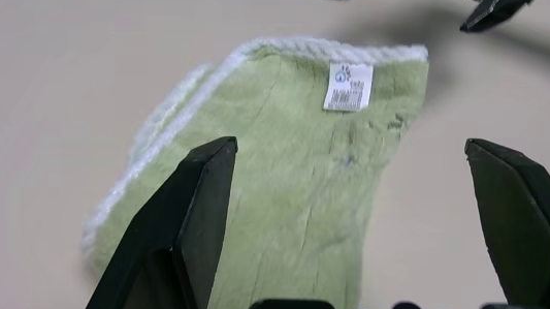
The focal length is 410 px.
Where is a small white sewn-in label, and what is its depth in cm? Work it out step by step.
Pixel: (350, 81)
Edge pixels: (345, 111), (351, 64)
Size in the image = √((351 - 345)² + (111 - 64)²) = 47 px
Real size ≈ 2.8 cm
Depth = focal length × real size / size in the image = 410 × 2.8 / 47 = 24.4 cm
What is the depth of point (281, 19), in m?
0.42
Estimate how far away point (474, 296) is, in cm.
22.7
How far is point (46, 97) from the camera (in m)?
0.30
